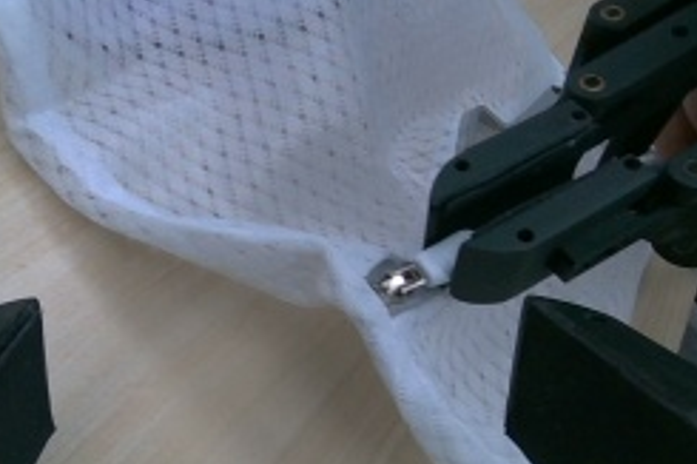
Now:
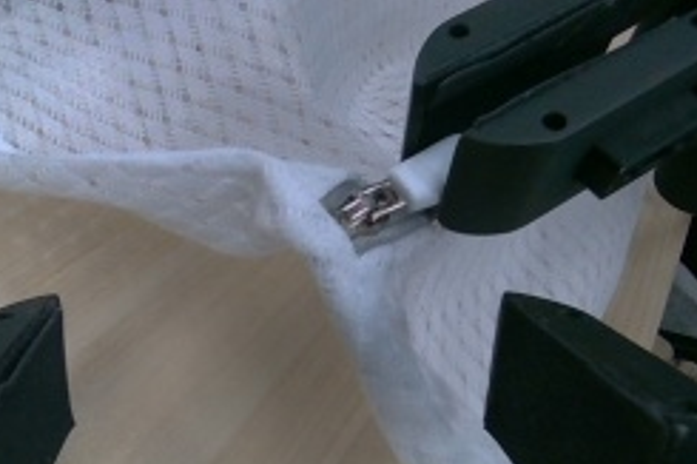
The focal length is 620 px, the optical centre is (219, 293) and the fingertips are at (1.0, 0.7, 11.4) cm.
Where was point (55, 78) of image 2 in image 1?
[159, 124]
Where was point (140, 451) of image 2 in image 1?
[227, 433]
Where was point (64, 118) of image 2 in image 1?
[164, 160]
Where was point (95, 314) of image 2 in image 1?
[190, 318]
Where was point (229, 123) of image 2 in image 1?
[301, 164]
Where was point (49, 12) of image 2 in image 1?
[154, 69]
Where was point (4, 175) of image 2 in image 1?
[123, 224]
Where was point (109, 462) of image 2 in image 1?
[202, 440]
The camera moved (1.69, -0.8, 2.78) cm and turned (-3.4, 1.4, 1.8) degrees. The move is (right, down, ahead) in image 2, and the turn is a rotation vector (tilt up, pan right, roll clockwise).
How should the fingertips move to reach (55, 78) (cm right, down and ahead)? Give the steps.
Same point in image 1: (159, 124)
Lens distortion: small
With the camera's turn undone = (159, 124) rotated by (3.4, -1.4, -1.8) degrees = (136, 86)
Parallax in x = 136 - 55 = 81 px
Pixels from centre = 136 - 219 = -83 px
Depth = (focal length × move right - pixels from centre × move ahead) / parallax = (620 × 1.69 - (-83) × 2.78) / 81 = (1047.8 - (-230.74)) / 81 = 1278.54 / 81 = 15.8 cm
Right of the camera = (x - centre x) × depth / focal length = (55 - 219) × 15.8 / 620 = -4.2 cm
Down from the camera = (y - centre y) × depth / focal length = (78 - 293) × 15.8 / 620 = -5.5 cm
Offset = (right, down, depth) - fingertips = (-4.2, -5.5, 15.8) - (1.0, 0.7, 11.4) = (-5.2, -6.2, 4.4) cm
Would closing now pinch that exact spot? no
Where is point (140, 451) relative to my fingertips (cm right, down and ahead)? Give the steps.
Same point in image 1: (227, 433)
Lens distortion: small
With the camera's turn undone = (227, 433) rotated by (3.4, -1.4, -1.8) degrees = (216, 395)
Parallax in x = 216 - 140 = 76 px
Pixels from centre = 216 - 219 = -3 px
Depth = (focal length × move right - pixels from centre × move ahead) / parallax = (620 × 1.69 - (-3) × 2.78) / 76 = (1047.8 - (-8.34)) / 76 = 1056.14 / 76 = 13.9 cm
Right of the camera = (x - centre x) × depth / focal length = (140 - 219) × 13.9 / 620 = -1.8 cm
Down from the camera = (y - centre y) × depth / focal length = (451 - 293) × 13.9 / 620 = 3.5 cm
Offset = (right, down, depth) - fingertips = (-1.8, 3.5, 13.9) - (1.0, 0.7, 11.4) = (-2.8, 2.8, 2.5) cm
Would closing now pinch that exact spot? no
